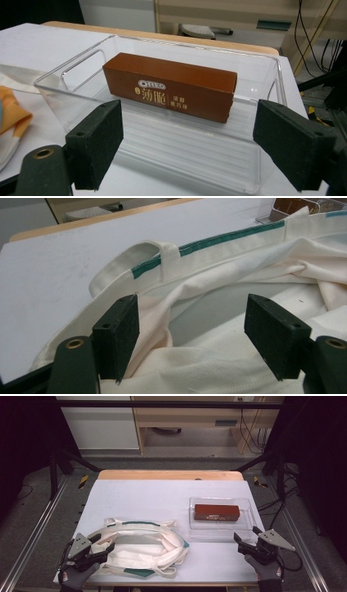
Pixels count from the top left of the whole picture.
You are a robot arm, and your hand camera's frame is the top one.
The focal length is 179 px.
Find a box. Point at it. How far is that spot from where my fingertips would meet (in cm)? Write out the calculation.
Where the fingertips would meet: pixel (187, 108), depth ≈ 11.2 cm
Box: pixel (171, 87), depth ≈ 23.3 cm
Ahead = object depth - fingertip depth = 23.3 - 11.2 = 12.1 cm
Right of the fingertips ≈ -1.1 cm
Down from the fingertips ≈ -2.0 cm
Total distance = sqrt(ahead^2 + right^2 + down^2) = sqrt(12.1^2 + (-1.1)^2 + (-2.0)^2) = 12.3 cm
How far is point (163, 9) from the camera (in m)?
1.42
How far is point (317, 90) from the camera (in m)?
1.25
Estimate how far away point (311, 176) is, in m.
0.07
